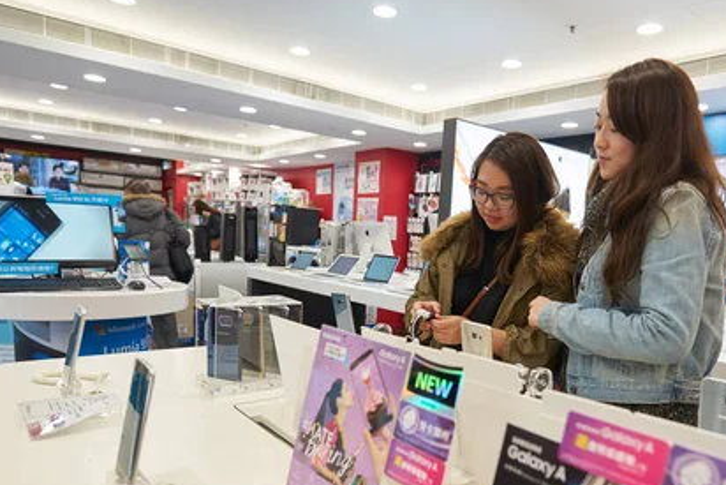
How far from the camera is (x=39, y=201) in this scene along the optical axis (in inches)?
112

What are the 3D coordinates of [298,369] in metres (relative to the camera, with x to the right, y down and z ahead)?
(-0.14, 0.29, 1.18)

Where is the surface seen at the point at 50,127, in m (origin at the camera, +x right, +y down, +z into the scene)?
(-5.73, -2.07, 10.41)

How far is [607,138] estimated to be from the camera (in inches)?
45.6

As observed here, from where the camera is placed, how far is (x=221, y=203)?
11.7m

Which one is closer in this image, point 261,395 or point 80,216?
point 261,395

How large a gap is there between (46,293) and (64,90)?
22.8 feet

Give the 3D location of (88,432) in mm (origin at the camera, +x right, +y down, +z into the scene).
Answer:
(-613, 431, 1205)

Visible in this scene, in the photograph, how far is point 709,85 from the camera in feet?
15.7

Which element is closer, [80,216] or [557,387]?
[557,387]

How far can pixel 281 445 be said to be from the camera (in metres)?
1.14

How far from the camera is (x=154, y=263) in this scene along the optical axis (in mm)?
4642

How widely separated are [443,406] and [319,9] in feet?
15.2

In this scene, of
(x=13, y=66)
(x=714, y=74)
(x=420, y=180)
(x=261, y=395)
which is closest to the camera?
(x=261, y=395)

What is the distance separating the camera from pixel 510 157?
1443 mm

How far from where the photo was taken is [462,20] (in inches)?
185

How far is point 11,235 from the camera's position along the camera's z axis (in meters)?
2.76

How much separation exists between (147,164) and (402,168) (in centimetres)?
795

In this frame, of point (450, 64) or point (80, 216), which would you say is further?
point (450, 64)

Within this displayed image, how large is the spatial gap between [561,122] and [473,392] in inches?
248

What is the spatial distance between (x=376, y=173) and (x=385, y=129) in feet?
6.43

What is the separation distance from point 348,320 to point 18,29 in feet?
16.6

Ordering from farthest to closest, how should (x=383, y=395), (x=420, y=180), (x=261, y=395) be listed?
(x=420, y=180), (x=261, y=395), (x=383, y=395)
